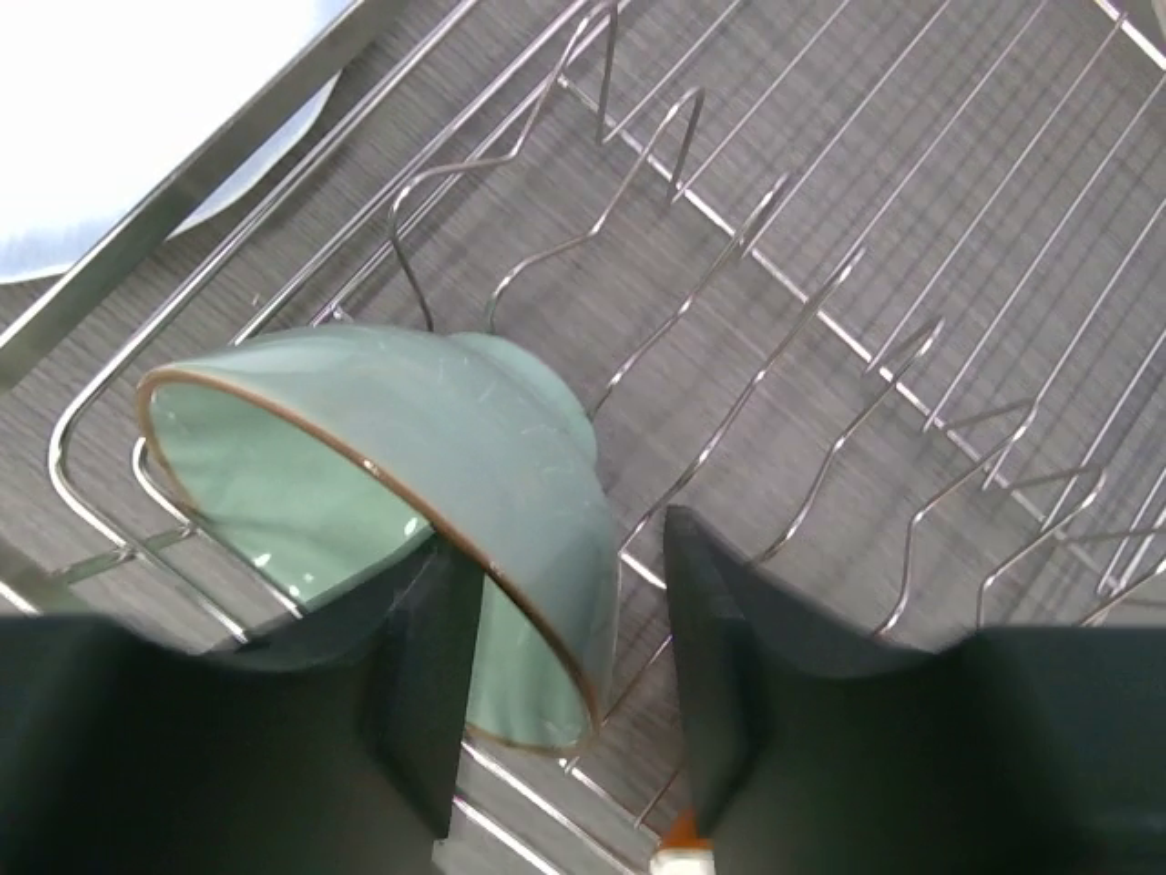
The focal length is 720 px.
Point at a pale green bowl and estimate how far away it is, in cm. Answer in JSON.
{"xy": [419, 442], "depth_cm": 11.8}
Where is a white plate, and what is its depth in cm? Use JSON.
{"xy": [115, 86], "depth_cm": 22.4}
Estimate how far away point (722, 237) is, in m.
0.273
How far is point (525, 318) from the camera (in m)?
0.255
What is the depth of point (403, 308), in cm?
24.7
